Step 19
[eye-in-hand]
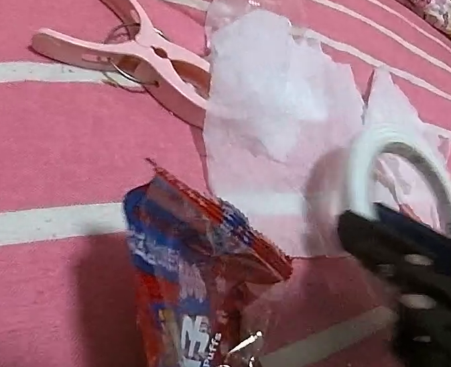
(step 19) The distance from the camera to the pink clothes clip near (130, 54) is seven inches.
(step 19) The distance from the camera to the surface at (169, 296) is four inches.
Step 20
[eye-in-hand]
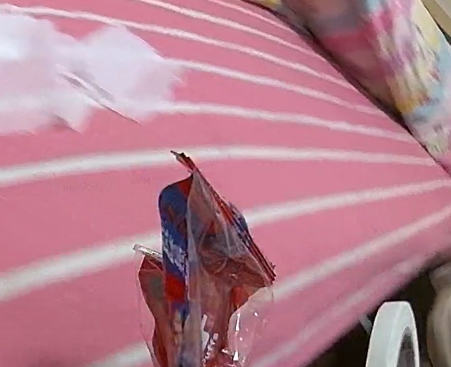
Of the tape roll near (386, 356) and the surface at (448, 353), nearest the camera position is the tape roll near (386, 356).
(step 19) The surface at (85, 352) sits four inches from the camera.
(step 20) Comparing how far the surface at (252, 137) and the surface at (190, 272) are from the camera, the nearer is the surface at (190, 272).
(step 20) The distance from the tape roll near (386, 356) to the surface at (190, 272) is three inches.
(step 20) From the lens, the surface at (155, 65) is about sixteen inches away.
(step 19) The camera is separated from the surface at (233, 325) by five inches.
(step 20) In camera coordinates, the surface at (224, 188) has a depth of fourteen inches.
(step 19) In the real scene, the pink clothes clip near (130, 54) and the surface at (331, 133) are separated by five inches, point to point.
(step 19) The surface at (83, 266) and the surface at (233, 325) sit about two inches from each other.
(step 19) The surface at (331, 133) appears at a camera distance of nine inches.
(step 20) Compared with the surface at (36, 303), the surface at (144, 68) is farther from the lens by seven inches.
